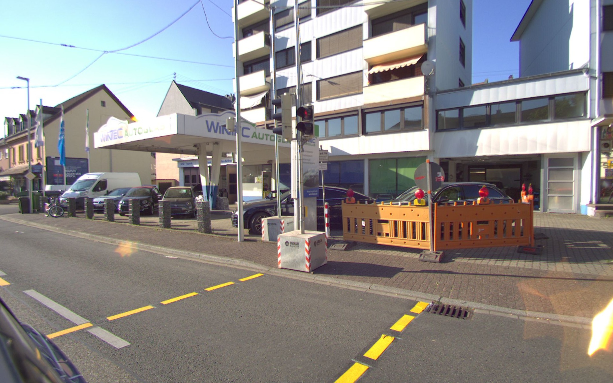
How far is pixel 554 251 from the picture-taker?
679 cm

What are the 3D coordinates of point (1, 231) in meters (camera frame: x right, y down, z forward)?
(-11.97, 1.58, 12.67)

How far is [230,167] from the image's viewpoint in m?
26.0

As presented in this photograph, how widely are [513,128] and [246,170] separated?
59.8 feet

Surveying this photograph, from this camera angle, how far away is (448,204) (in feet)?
21.4

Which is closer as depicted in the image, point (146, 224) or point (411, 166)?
point (146, 224)

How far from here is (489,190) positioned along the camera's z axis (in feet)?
22.0

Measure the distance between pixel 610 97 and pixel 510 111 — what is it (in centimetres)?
661

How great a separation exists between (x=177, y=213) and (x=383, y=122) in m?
11.7

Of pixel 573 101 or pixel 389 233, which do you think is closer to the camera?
pixel 389 233

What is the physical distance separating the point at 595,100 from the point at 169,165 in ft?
166

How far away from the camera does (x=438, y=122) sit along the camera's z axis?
1681cm

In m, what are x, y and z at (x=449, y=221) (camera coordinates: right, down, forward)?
(3.06, 0.64, 6.60)

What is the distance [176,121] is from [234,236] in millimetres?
5811

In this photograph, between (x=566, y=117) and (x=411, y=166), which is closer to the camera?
(x=566, y=117)

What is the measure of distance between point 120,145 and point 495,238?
18.5 metres

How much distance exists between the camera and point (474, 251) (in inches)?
274

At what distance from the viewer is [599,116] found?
12763 mm

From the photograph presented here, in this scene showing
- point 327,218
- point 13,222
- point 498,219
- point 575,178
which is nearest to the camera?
point 498,219

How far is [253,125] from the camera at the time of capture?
16090 mm

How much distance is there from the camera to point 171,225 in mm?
12192

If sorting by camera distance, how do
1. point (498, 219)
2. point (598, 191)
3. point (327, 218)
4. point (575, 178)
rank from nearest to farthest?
point (498, 219)
point (327, 218)
point (598, 191)
point (575, 178)

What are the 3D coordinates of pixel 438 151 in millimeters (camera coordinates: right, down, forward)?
(7083, -1972, 16498)
